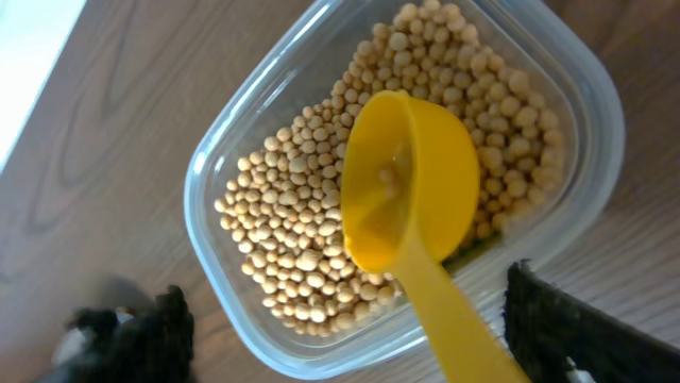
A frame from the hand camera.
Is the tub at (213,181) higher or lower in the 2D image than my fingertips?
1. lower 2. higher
2.
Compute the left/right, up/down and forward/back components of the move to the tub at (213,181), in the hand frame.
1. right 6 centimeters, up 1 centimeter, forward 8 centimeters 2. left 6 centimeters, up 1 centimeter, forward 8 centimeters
2.
